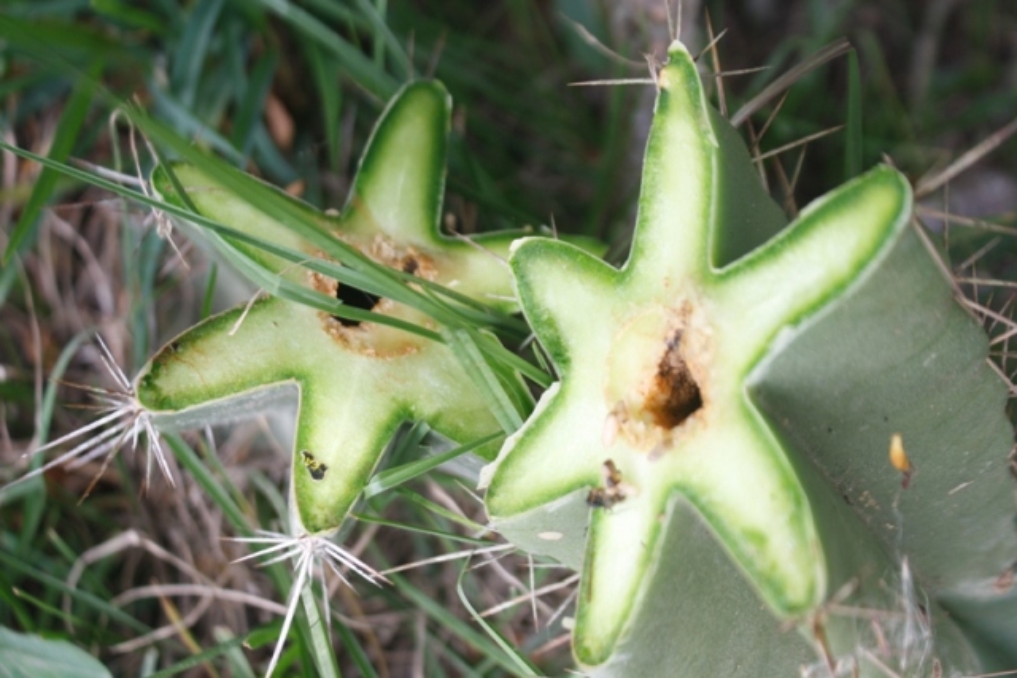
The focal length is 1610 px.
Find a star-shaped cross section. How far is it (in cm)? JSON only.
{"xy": [684, 362], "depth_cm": 29.3}
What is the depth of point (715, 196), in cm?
28.9
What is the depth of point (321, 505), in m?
0.33
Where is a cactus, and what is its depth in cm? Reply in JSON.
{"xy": [334, 346], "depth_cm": 34.1}
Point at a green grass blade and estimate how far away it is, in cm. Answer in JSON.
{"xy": [420, 467], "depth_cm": 34.5}
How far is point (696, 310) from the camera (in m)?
0.29
